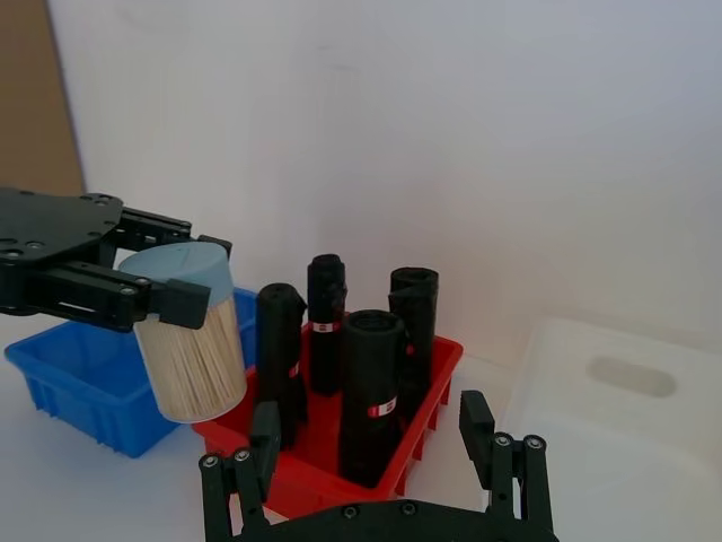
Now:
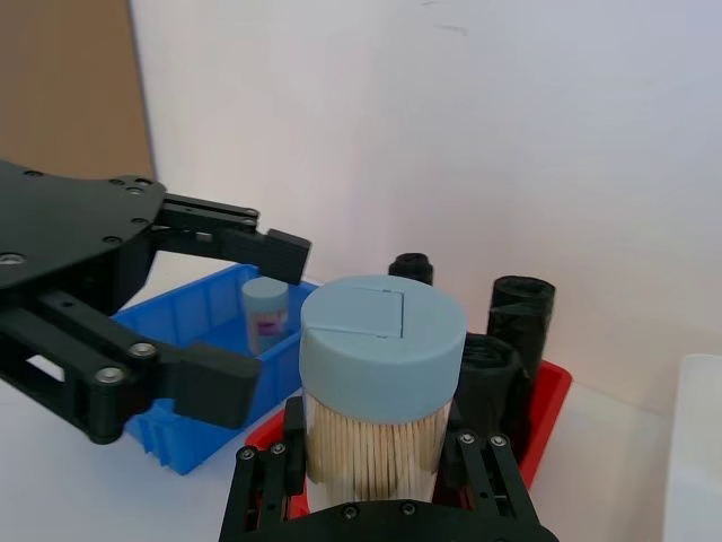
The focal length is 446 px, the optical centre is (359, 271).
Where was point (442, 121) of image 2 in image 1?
[351, 143]
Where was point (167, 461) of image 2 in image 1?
[120, 446]
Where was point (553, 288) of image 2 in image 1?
[437, 274]
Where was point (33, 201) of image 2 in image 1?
[35, 213]
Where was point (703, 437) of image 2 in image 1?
[560, 385]
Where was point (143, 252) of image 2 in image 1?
[111, 246]
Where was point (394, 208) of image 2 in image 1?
[315, 219]
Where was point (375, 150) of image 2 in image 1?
[295, 169]
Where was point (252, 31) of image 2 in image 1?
[179, 63]
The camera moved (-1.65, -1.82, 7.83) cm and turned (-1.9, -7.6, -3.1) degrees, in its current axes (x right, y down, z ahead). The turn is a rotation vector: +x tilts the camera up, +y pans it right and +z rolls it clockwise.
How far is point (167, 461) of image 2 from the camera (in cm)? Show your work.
Same point in image 1: (120, 446)
Lens distortion: small
With the camera's turn undone = (120, 446) rotated by (1.9, 7.6, 3.1) degrees = (186, 409)
Parallax in y = 409 − 461 = -52 px
Pixels from centre = 409 − 271 = 138 px
Depth = (focal length × move down − pixels from centre × move ahead) ÷ parallax = (446 × (-1.82) − 138 × 7.83) ÷ (-52) = (-811.72 − 1080.54) ÷ (-52) = -1892.26 ÷ (-52) = 36.4 cm
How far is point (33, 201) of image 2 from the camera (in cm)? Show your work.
Same point in image 1: (35, 213)
Lens distortion: small
With the camera's turn undone = (35, 213) rotated by (1.9, 7.6, 3.1) degrees = (120, 189)
Parallax in x = 120 − 33 = 87 px
Pixels from centre = 120 − 359 = -239 px
Depth = (focal length × move right − pixels from centre × move ahead) ÷ parallax = (446 × (-1.65) − (-239) × 7.83) ÷ 87 = (-735.9 − (-1871.37)) ÷ 87 = 1135.47 ÷ 87 = 13.1 cm
